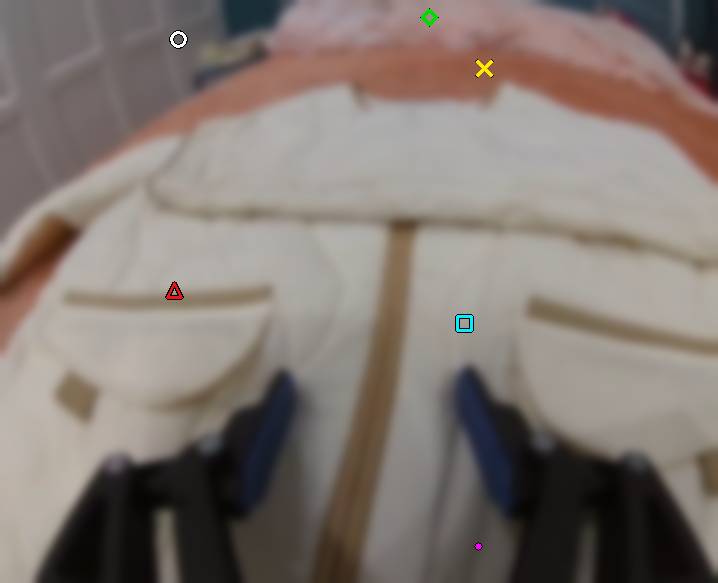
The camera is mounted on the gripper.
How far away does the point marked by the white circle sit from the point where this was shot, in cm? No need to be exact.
106 centimetres
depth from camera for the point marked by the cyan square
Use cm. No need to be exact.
13 centimetres
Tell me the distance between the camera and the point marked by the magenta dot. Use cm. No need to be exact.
8 centimetres
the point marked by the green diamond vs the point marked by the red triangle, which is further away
the point marked by the green diamond
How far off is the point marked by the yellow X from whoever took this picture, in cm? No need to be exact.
53 centimetres
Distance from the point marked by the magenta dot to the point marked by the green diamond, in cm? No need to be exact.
113 centimetres
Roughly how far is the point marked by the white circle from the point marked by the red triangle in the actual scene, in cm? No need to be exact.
164 centimetres
